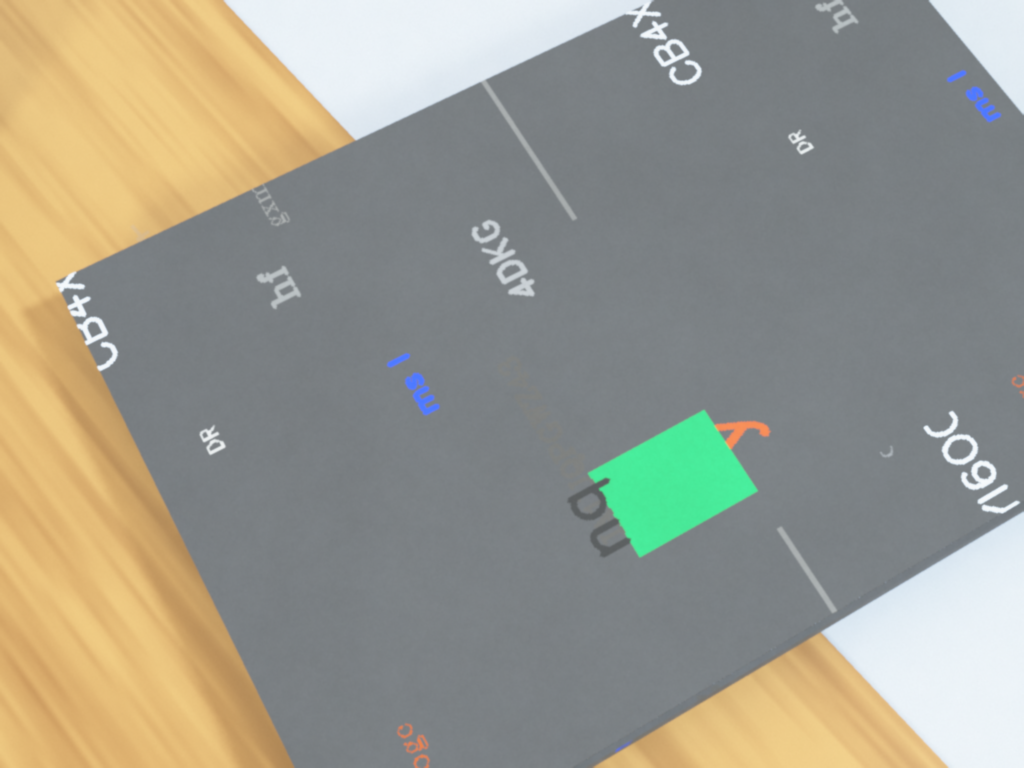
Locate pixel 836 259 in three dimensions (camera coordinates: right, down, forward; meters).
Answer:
(0.059, -0.023, 0.246)

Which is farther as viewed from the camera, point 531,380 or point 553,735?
point 531,380

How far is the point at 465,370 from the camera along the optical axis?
0.237 meters

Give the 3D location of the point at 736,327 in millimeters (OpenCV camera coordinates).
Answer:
(40, -10, 241)

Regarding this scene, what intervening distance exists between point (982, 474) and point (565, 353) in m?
0.074

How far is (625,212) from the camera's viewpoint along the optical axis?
249 mm

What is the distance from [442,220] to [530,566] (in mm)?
67

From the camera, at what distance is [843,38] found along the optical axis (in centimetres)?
26.5

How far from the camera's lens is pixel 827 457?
232 millimetres

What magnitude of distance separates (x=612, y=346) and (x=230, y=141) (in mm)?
88

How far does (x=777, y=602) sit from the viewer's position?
222mm

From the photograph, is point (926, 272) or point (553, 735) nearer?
point (553, 735)

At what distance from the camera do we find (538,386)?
236 mm

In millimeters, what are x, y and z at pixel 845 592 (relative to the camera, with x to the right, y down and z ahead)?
(55, 34, 223)

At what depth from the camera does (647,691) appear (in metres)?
0.217

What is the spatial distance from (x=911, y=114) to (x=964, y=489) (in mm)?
75

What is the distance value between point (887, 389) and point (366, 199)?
0.100m

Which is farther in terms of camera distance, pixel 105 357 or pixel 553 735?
pixel 105 357

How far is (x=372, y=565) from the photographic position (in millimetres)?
224

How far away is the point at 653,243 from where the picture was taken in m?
0.247

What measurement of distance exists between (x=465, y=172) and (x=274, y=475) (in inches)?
2.66
